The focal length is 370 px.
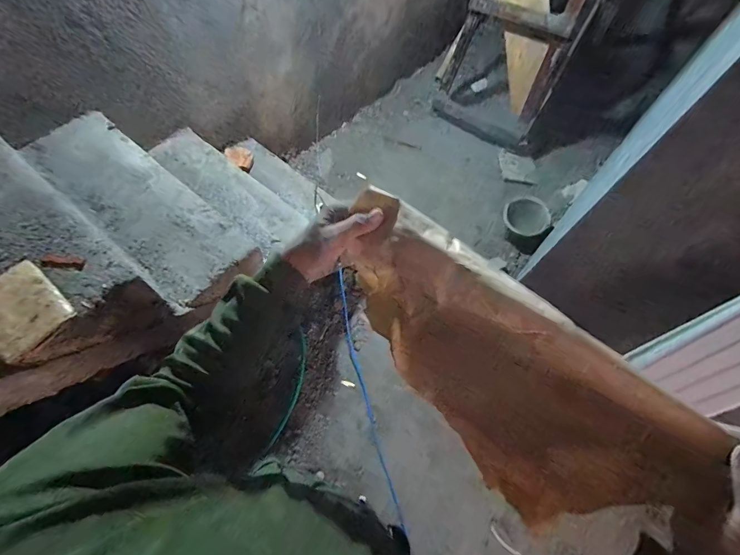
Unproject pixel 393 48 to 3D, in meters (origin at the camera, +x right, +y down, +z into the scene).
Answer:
(0.138, -1.375, 2.251)

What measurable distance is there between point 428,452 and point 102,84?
1.740m

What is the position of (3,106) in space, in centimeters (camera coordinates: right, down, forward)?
(-100.1, -46.6, 99.0)

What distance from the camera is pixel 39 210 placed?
0.698m

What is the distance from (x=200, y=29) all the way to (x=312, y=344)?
1243 mm

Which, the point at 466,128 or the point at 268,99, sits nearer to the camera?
the point at 268,99

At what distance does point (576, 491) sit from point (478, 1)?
234.3 centimetres

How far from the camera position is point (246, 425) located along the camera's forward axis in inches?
59.21

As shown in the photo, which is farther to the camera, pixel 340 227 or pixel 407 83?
pixel 407 83

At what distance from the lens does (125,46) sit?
111.9 centimetres

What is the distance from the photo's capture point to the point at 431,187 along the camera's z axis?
224.8cm

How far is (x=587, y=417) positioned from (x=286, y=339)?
1329mm

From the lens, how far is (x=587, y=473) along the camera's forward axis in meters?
0.409

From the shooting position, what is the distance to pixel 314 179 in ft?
6.998

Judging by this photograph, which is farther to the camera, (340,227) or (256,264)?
(256,264)

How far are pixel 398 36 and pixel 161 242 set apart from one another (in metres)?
1.990

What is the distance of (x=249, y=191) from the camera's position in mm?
1300

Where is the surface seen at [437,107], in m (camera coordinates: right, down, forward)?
(0.427, -1.073, 2.360)

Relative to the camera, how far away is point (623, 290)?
1056 mm

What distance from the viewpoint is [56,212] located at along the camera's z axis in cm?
69.8

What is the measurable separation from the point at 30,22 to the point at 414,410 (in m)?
1.694

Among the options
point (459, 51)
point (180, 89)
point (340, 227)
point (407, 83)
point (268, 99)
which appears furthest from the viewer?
point (407, 83)

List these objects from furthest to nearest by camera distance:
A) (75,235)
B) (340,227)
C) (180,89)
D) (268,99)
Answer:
1. (268,99)
2. (180,89)
3. (75,235)
4. (340,227)
